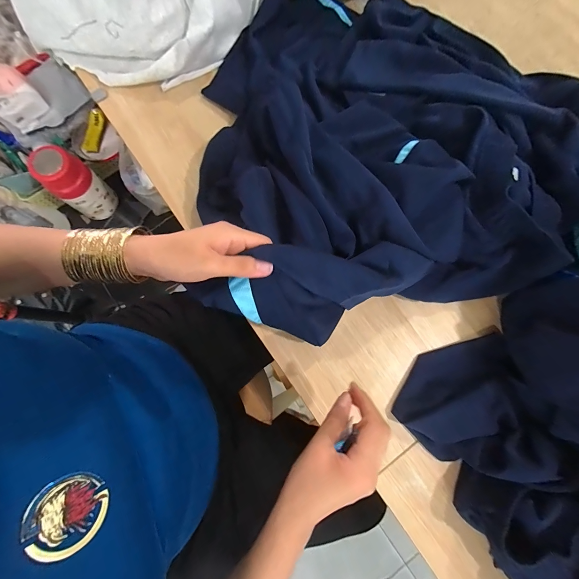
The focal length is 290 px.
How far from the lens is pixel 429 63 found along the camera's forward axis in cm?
40.4

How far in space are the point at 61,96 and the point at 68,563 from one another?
37.02 inches

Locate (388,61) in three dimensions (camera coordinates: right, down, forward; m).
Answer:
(0.142, -0.328, 0.414)

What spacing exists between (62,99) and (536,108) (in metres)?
0.97

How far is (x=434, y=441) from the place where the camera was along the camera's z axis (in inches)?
14.15

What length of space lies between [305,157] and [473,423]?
1.279ft

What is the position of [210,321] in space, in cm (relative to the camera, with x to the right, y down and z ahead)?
(-13.6, 5.5, 50.4)

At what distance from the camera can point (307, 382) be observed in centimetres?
39.1

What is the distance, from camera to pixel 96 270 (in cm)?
26.6

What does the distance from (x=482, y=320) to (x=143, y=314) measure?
507mm

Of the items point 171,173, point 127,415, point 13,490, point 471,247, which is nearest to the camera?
point 13,490

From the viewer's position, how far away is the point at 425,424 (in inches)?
14.06

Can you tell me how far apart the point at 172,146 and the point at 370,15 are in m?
0.37

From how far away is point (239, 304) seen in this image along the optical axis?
11.06 inches

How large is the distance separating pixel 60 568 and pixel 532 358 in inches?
17.34

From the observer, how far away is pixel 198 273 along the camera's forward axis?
0.844 feet

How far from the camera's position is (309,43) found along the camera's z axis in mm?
468

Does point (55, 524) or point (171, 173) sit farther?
point (171, 173)

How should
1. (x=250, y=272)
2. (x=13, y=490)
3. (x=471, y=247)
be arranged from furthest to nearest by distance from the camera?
(x=471, y=247) > (x=250, y=272) > (x=13, y=490)

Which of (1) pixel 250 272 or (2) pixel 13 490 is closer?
(2) pixel 13 490

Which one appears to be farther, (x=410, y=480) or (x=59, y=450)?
(x=410, y=480)

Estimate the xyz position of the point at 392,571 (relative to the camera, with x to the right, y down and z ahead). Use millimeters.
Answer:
(363, 996, 1028)

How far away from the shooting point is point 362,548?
1.03 metres
